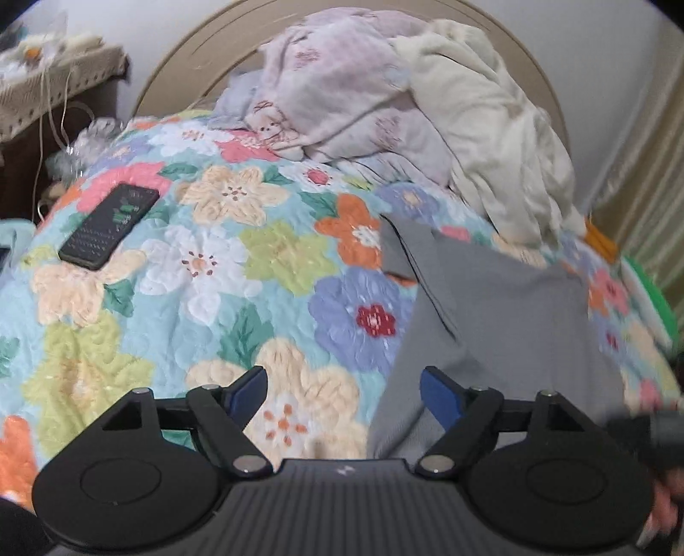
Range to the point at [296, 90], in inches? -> 20.9 inches.
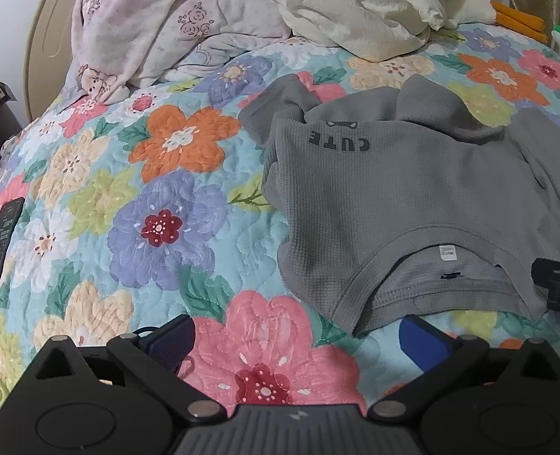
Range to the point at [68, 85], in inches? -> 23.7 inches.
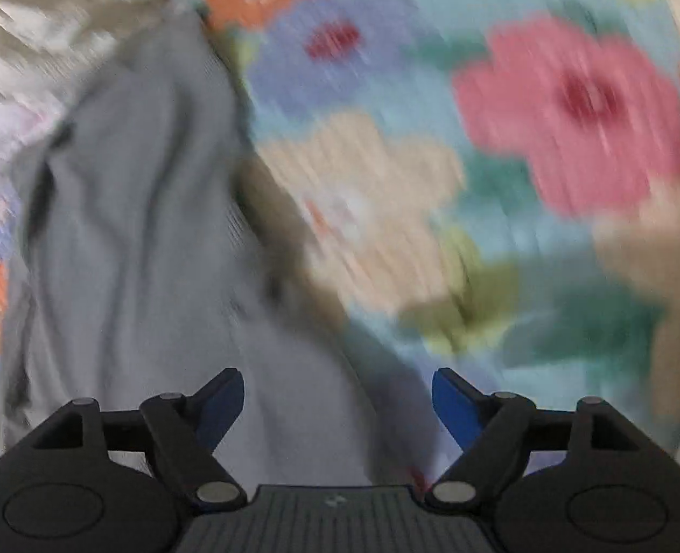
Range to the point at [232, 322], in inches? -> 9.3 inches.
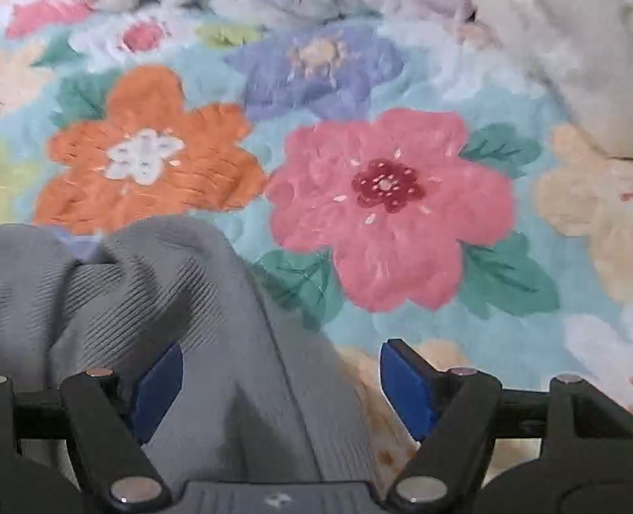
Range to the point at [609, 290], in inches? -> 9.7 inches.
